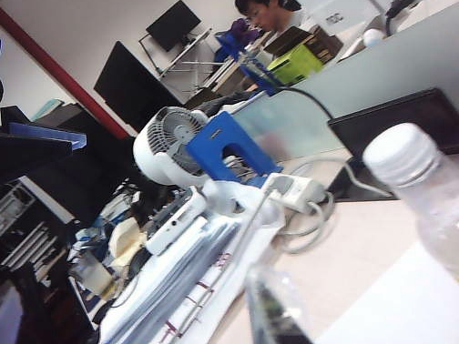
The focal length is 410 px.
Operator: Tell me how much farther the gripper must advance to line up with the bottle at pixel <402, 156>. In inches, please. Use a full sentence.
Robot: The bottle at pixel <402, 156> lies ahead of the gripper tips, along the gripper axis, by 6.1 in.
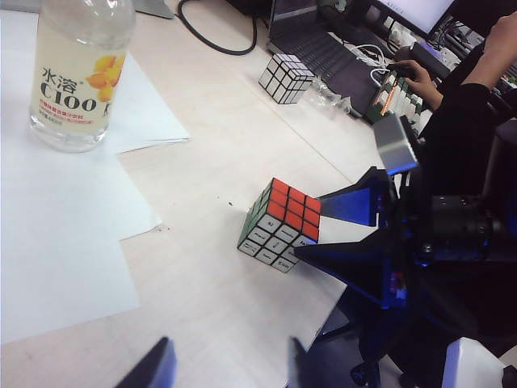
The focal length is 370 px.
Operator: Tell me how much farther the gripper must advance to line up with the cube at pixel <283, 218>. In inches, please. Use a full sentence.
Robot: The cube at pixel <283, 218> lies ahead of the gripper tips, along the gripper axis, by 8.3 in.
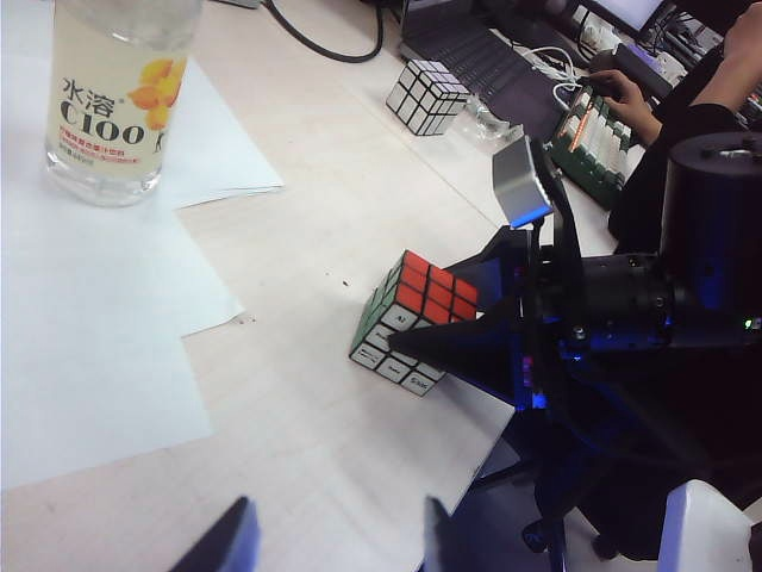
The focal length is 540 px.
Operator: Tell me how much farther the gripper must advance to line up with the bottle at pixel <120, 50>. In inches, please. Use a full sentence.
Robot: The bottle at pixel <120, 50> lies ahead of the gripper tips, along the gripper axis, by 8.5 in.
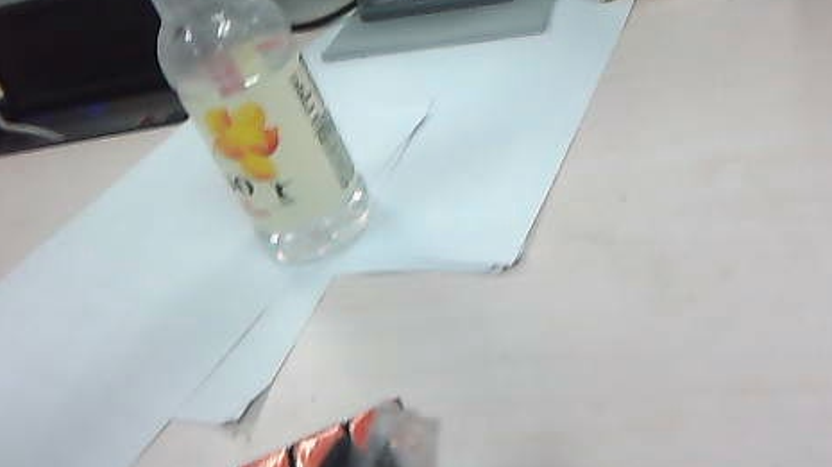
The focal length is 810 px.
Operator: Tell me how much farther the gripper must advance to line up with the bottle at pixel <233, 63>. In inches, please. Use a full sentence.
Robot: The bottle at pixel <233, 63> lies ahead of the gripper tips, along the gripper axis, by 10.6 in.
